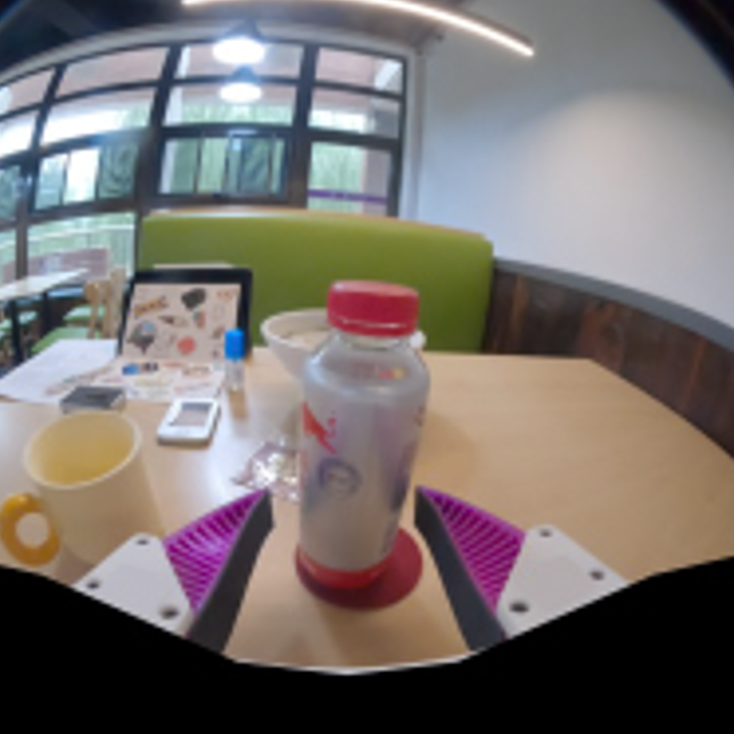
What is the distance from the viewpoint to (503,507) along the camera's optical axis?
0.888 ft

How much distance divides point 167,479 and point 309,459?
0.192 m

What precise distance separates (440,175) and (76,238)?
9.918 ft

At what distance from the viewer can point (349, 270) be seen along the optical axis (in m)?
1.124

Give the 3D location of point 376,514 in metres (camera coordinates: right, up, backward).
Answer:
(0.005, -0.070, -0.154)

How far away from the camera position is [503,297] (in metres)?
1.252

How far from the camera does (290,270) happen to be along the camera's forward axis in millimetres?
1080

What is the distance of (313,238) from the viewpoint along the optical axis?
3.497 ft

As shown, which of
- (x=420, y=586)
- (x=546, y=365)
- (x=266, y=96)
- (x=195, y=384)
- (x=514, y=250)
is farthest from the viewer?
(x=266, y=96)

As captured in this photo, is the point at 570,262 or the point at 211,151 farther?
the point at 211,151

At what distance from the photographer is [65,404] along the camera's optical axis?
29.6cm

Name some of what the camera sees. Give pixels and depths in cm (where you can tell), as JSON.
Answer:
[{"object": "wooden table", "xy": [578, 428], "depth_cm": 42.6}, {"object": "yellow cup", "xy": [76, 487], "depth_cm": 12.5}, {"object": "phone", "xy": [191, 420], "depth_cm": 34.4}, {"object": "clear water bottle", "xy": [361, 436]}, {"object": "open laptop", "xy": [183, 313], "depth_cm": 53.6}]

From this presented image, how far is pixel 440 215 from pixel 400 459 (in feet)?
8.037

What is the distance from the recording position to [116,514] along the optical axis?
14.7 centimetres

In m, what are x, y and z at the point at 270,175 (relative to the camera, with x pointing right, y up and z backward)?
(-0.803, 1.624, -2.519)

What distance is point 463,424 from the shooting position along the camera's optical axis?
414 millimetres

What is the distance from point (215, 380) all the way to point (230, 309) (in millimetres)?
160

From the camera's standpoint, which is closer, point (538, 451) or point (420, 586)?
point (420, 586)
